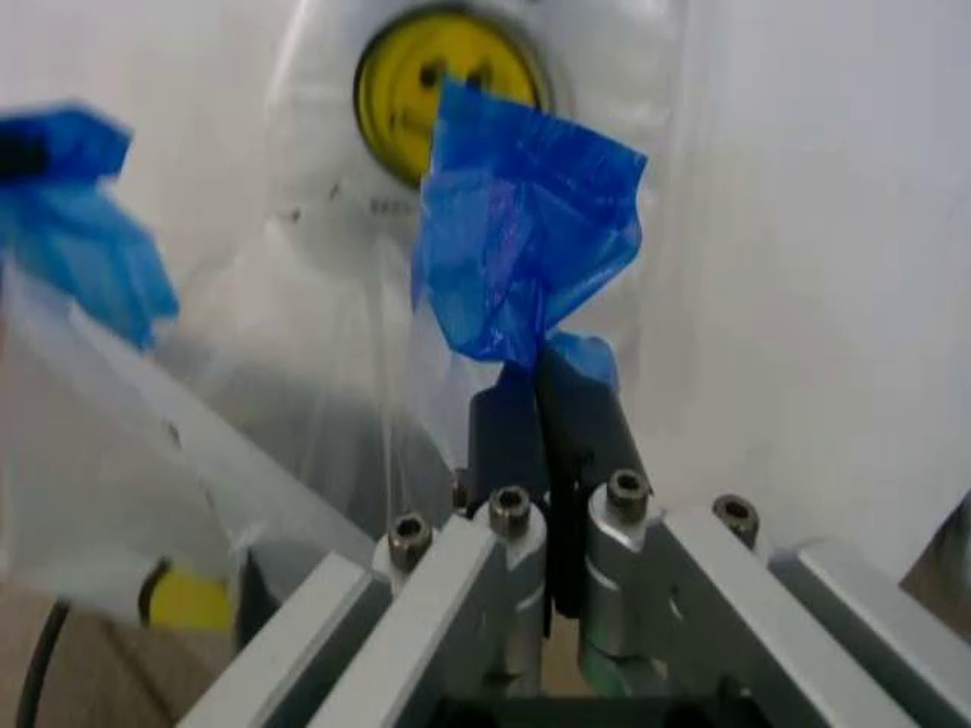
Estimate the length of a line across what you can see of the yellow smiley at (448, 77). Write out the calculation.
True size ~ 13.9 cm
Edges: (360, 129), (514, 39)
Size in pixels = sqrt((514 - 360)**2 + (129 - 39)**2) = 178 px
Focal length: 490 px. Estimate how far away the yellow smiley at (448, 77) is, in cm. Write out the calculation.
Distance = focal length * true size / size in pixels = 490 * 13.9 / 178 = 38.3 cm
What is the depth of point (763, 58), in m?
0.362
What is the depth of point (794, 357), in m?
0.455
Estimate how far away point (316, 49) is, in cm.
39.6
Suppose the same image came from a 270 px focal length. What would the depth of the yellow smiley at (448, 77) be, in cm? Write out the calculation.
Distance = focal length * true size / size in pixels = 270 * 13.9 / 178 = 21.1 cm
